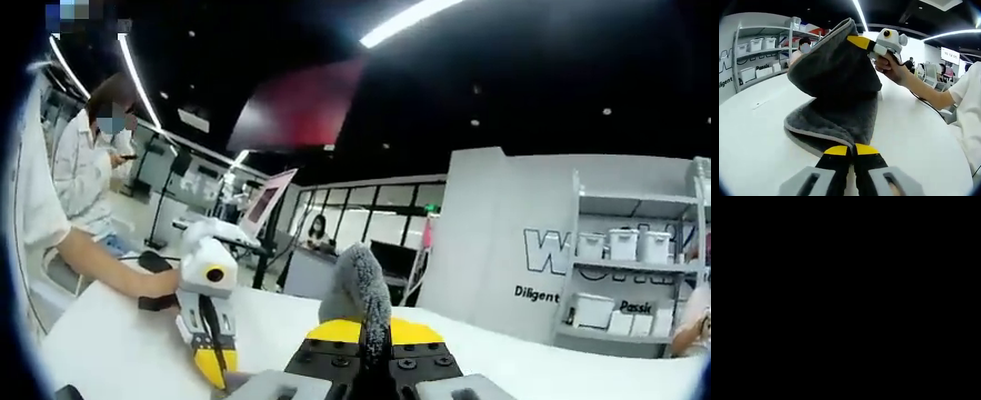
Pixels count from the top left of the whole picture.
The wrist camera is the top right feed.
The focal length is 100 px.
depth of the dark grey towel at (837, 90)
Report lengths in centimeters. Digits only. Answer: 23.0
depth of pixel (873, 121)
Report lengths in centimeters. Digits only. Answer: 18.0
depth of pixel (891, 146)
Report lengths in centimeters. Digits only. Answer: 12.8
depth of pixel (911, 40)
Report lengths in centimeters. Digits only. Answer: 447.7
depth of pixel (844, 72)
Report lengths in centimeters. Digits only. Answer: 21.0
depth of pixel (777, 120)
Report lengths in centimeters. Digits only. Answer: 17.2
